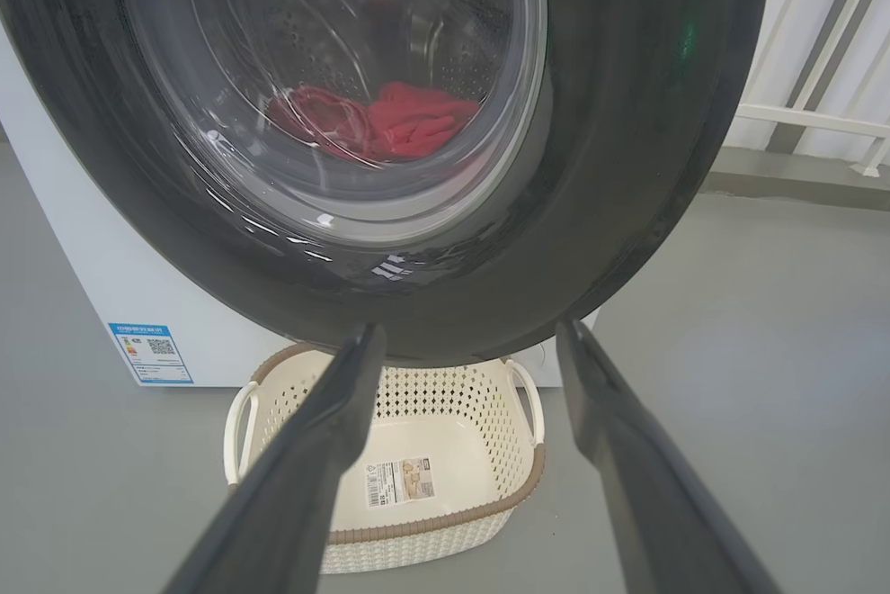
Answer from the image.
Let me know whether the red garment @ column 419, row 115 exceeds 3.6 cm in width. Write 1 for yes and 0 for no.
=> 1
What distance separates the red garment @ column 419, row 115 from the camera?
=> around 46.3 cm
